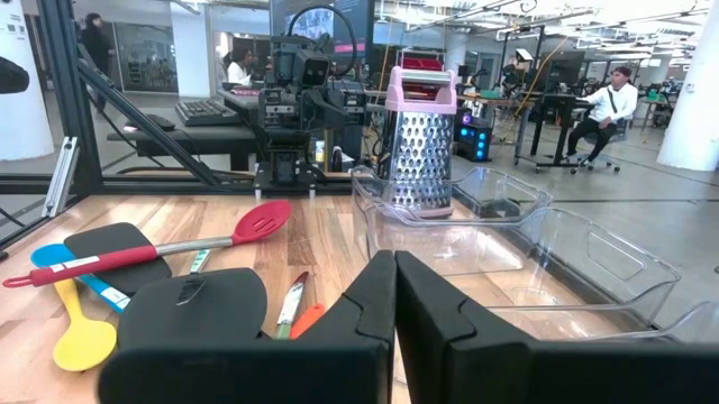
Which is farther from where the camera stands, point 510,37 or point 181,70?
point 510,37

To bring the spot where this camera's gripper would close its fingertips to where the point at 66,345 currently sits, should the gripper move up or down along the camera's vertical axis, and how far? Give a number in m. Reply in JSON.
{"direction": "down", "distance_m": 0.102}

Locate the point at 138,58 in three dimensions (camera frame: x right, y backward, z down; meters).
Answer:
(-2.593, -4.225, -1.698)

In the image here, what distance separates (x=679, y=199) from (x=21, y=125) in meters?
6.771

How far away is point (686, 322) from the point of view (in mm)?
337

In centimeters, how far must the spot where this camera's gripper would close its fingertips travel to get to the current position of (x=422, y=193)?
54.3

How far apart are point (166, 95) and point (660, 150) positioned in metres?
6.724

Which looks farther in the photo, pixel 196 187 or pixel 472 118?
pixel 472 118

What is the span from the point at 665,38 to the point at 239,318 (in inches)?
257.14

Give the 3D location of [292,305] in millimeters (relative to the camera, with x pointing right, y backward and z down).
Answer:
(-72, -391, 110)

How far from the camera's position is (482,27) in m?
4.831

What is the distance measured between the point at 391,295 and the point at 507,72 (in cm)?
524.9

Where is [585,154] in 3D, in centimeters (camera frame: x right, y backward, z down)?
(310.0, -495.1, -67.6)

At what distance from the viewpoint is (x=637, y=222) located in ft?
10.603

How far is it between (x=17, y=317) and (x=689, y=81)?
258.25 inches

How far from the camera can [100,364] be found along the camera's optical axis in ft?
0.979

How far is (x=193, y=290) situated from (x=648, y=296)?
46.5 cm

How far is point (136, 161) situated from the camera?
78.7 centimetres

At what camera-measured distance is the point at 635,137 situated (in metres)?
5.567

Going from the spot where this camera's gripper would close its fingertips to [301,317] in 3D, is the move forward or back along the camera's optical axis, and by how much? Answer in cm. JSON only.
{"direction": "forward", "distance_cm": 26.5}

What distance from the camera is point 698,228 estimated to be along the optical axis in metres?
3.211

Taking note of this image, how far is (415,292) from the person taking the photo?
0.252 feet

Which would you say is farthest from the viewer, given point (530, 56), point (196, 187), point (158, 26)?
point (530, 56)

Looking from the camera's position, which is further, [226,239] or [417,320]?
[226,239]

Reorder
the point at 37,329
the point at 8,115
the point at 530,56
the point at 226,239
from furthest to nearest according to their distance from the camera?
the point at 530,56
the point at 8,115
the point at 226,239
the point at 37,329

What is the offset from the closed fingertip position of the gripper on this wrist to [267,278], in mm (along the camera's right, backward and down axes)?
(-123, -337, 74)

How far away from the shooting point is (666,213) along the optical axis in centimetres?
350.1
